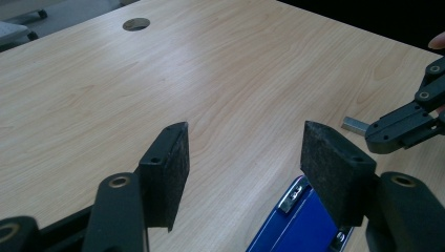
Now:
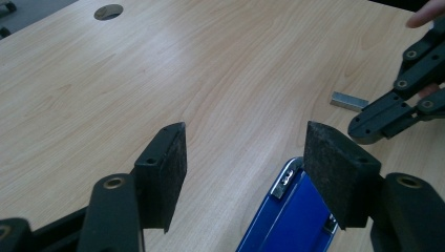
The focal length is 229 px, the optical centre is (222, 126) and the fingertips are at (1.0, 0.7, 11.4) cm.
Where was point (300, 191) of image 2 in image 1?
[307, 206]
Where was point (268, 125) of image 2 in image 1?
[279, 142]
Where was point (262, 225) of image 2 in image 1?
[268, 237]
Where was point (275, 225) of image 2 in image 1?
[281, 238]
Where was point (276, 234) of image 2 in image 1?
[282, 247]
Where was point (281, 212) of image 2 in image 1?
[288, 226]
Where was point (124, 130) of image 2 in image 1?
[139, 132]
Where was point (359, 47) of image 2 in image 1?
[371, 78]
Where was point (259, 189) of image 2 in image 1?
[267, 202]
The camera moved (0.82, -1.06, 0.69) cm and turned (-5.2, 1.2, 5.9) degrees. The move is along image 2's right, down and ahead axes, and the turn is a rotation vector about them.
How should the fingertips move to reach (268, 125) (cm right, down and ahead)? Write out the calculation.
In image 1: (279, 142)
Lens distortion: small
With the camera's turn undone = (279, 142) rotated by (5.2, -1.2, -5.9) degrees = (274, 116)
Disparity in y = 116 - 125 = -9 px, too small to triangulate
Estimated depth ≈ 23.8 cm
Right of the camera = (x - centre x) · depth / focal length = (268 - 222) · 23.8 / 229 = 4.8 cm
Down from the camera = (y - centre y) · depth / focal length = (125 - 126) · 23.8 / 229 = -0.1 cm
From the fingertips = (right, down, depth) - fingertips = (4.8, -0.1, 23.8) - (1.0, 0.7, 11.4) = (3.8, -0.8, 12.4) cm
Is that point where the fingertips would close? no
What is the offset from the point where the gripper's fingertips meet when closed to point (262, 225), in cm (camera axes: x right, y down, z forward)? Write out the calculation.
In image 1: (268, 237)
Lens distortion: small
With the camera's turn undone = (268, 237) rotated by (5.2, -1.2, -5.9) degrees = (271, 207)
Disparity in y = 207 - 225 = -18 px
Pixels from centre = 207 - 126 = 81 px
Depth = (focal length · move down - pixels from centre · move ahead) / disparity = (229 · (-1.06) - 81 · 0.69) / (-18) = (-242.74 - 55.89) / (-18) = -298.63 / (-18) = 16.6 cm
Right of the camera = (x - centre x) · depth / focal length = (262 - 222) · 16.6 / 229 = 2.9 cm
Down from the camera = (y - centre y) · depth / focal length = (225 - 126) · 16.6 / 229 = 7.2 cm
From the fingertips = (right, down, depth) - fingertips = (2.9, 7.2, 16.6) - (1.0, 0.7, 11.4) = (1.9, 6.5, 5.2) cm
Is that point where the fingertips would close? no
